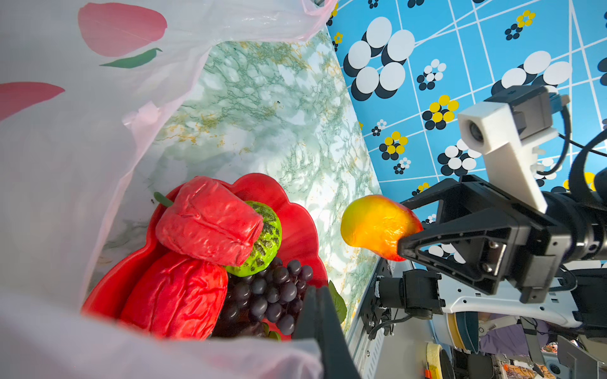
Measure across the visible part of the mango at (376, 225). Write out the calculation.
Physical size ~ 5.1 cm
Opposite edges: (345, 210), (402, 238)
Size in pixels = sqrt((402 - 345)**2 + (238 - 210)**2) = 64 px
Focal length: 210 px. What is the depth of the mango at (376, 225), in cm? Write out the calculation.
Distance = focal length * physical size / size in pixels = 210 * 5.1 / 64 = 16.7 cm
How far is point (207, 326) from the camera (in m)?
0.166
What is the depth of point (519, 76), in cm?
53.3
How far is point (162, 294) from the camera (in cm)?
14.8
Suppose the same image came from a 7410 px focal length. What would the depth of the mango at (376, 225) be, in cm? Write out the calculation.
Distance = focal length * physical size / size in pixels = 7410 * 5.1 / 64 = 590.5 cm
